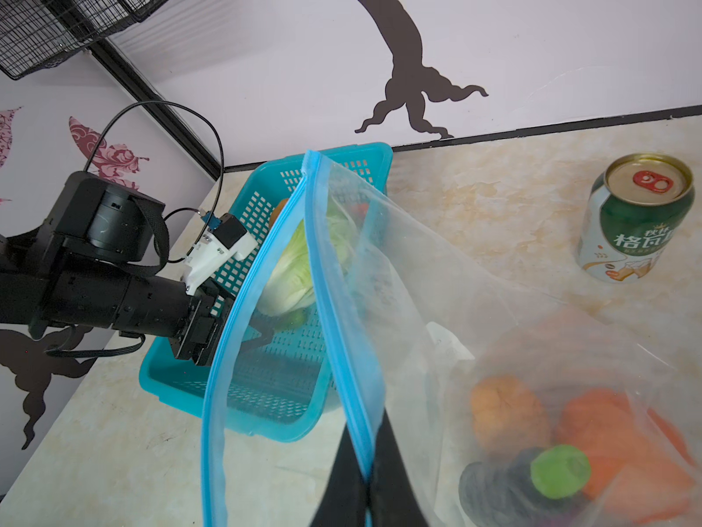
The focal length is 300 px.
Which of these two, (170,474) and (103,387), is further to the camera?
(103,387)

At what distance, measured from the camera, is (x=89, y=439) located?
1.647 feet

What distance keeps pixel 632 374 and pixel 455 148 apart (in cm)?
37.0

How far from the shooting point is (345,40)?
46.7cm

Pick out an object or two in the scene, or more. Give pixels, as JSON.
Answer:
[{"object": "light-blue zipper", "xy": [318, 264]}]

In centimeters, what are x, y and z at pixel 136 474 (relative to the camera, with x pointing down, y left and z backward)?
(26.8, 29.0, -43.1)

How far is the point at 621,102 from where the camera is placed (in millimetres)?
395

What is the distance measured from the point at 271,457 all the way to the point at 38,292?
269mm

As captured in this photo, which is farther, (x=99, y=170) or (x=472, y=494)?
(x=99, y=170)

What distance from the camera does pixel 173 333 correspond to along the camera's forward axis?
1.080 ft

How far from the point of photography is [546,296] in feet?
1.029

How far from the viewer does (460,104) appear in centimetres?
48.2

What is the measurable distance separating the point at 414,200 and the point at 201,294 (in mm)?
324

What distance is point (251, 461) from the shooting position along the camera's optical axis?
1.198 ft

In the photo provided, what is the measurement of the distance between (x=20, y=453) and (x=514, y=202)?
0.927m

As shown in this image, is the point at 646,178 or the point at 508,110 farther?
the point at 508,110

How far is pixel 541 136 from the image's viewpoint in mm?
423

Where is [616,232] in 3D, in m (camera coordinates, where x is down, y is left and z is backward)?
(-0.025, -0.226, -0.237)
